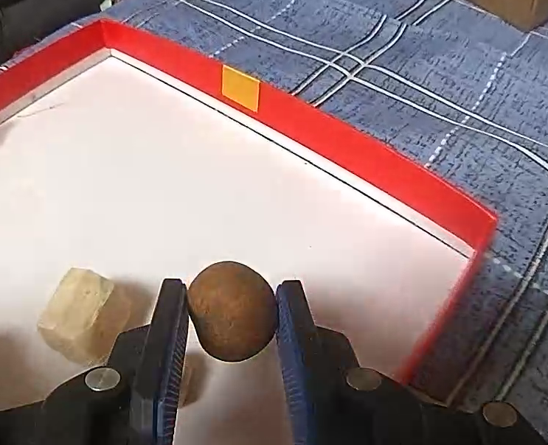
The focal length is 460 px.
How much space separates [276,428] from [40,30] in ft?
3.385

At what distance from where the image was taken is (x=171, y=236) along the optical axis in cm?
18.7

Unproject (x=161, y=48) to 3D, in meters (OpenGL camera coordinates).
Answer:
(-0.064, 0.100, -0.242)

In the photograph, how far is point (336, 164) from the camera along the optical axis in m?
0.203

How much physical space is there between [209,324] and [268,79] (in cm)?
18.4

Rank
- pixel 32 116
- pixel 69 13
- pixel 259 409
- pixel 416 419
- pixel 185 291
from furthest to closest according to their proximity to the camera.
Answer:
pixel 69 13
pixel 32 116
pixel 259 409
pixel 185 291
pixel 416 419

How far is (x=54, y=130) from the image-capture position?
231mm

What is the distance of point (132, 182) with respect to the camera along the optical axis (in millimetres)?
206

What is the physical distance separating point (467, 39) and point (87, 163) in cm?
25.5

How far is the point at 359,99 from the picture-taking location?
0.242m

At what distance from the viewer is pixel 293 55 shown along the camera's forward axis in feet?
0.889

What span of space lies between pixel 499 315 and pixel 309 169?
0.106 m

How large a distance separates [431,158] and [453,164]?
12mm

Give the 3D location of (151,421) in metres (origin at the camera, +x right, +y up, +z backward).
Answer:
(-0.021, -0.036, -0.073)

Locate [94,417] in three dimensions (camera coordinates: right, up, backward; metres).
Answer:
(-0.030, -0.035, -0.069)

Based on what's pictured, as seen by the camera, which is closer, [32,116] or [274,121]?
[274,121]

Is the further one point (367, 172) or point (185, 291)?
point (367, 172)

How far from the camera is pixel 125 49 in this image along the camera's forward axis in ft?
0.870

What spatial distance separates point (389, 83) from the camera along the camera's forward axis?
24.9cm

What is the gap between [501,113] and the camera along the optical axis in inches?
8.98

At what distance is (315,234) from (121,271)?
81 millimetres

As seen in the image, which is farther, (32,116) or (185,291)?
(32,116)

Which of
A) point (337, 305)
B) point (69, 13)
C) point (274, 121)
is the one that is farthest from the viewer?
point (69, 13)
